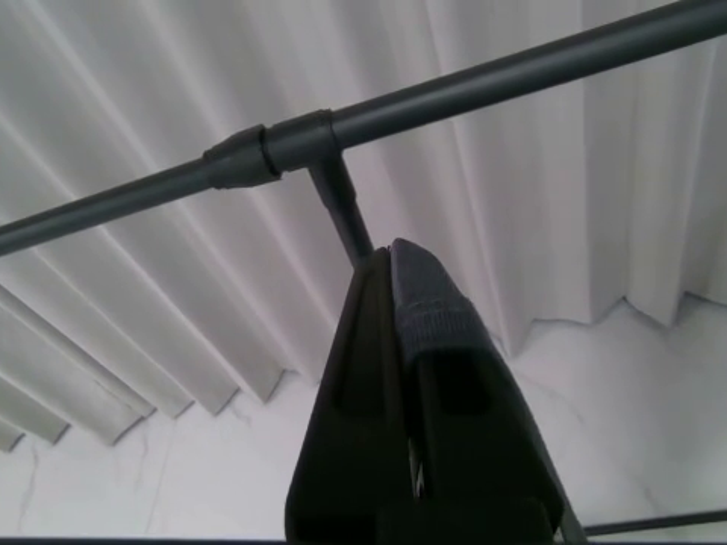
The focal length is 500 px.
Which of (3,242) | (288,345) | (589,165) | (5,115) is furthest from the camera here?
(288,345)

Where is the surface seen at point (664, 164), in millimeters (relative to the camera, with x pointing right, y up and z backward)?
(630, 227, -1050)

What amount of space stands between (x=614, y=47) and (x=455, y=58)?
2.100 ft

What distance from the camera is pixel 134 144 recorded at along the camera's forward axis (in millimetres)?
959

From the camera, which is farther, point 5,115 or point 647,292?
point 647,292

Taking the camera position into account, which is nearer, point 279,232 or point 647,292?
point 279,232

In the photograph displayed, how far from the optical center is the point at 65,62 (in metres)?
0.854

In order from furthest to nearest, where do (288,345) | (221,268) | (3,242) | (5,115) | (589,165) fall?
(288,345), (221,268), (589,165), (5,115), (3,242)

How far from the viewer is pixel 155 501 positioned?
1452 millimetres

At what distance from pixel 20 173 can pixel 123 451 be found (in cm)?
102.1

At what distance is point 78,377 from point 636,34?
64.82 inches

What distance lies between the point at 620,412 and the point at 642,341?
0.733ft

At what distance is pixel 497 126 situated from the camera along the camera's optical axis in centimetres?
101.7

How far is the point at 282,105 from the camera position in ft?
3.106

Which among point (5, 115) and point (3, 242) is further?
point (5, 115)

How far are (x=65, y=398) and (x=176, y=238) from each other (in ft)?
2.581

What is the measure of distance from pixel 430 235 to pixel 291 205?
1.130 feet

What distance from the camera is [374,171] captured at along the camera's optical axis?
1067mm

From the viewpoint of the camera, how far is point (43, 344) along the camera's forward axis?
4.515 feet

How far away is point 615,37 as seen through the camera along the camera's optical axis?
30.5cm

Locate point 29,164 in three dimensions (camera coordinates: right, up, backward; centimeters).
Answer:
(-66.8, 21.7, -96.6)

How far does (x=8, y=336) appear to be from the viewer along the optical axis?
1338 millimetres

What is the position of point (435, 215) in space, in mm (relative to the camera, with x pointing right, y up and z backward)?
(169, 134, -1173)
